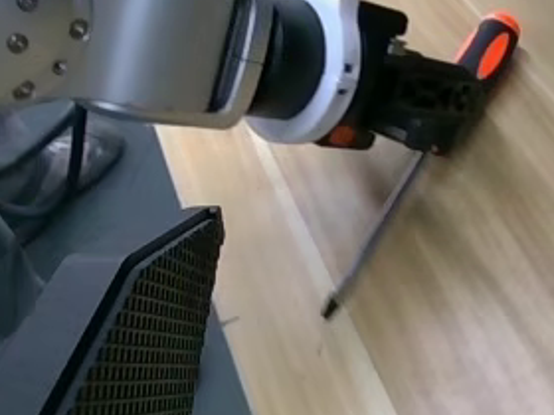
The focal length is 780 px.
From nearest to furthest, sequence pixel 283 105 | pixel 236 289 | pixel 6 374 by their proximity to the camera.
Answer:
pixel 6 374
pixel 283 105
pixel 236 289

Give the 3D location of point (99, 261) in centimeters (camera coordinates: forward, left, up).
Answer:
(8.4, 1.8, -0.5)

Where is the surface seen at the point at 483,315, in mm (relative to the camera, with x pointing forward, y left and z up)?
(319, -86, -45)

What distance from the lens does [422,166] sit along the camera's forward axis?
37.4 cm

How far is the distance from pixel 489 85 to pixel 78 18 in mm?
218

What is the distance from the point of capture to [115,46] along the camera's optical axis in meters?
0.25

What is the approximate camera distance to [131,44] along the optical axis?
9.86 inches

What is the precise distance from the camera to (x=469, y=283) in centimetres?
32.9

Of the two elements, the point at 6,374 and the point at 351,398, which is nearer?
the point at 6,374

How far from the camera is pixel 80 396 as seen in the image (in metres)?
0.07

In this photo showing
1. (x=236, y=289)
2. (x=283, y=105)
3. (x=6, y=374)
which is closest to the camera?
(x=6, y=374)

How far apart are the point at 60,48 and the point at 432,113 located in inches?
6.28

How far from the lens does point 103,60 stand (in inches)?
9.82

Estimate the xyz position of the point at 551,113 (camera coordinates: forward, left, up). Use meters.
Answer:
(0.364, -0.133, 0.046)

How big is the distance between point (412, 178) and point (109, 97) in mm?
167

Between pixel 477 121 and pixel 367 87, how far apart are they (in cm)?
9.2

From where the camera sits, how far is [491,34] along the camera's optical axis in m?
0.39

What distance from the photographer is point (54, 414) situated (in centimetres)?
6.8

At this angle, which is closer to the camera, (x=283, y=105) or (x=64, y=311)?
(x=64, y=311)

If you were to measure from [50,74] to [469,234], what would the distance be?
0.19m

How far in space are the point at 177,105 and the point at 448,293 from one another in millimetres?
143

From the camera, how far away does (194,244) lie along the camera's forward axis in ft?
0.31

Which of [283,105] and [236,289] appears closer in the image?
[283,105]
